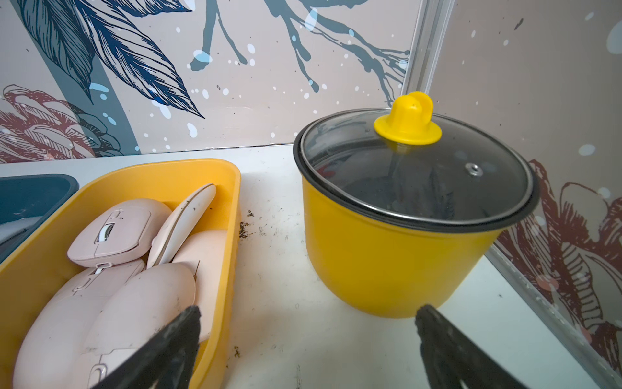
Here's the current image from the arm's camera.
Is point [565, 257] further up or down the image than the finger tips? In the image, point [565, 257] appears further up.
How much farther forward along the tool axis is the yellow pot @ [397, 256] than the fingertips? Something like 4.1 cm.
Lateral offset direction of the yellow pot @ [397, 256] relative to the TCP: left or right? Looks like right.
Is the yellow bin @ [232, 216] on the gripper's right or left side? The answer is left.
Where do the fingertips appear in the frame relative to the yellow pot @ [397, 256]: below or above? The fingertips appear below the yellow pot @ [397, 256] in the frame.
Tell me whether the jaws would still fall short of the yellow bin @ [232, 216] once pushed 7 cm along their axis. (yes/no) Yes
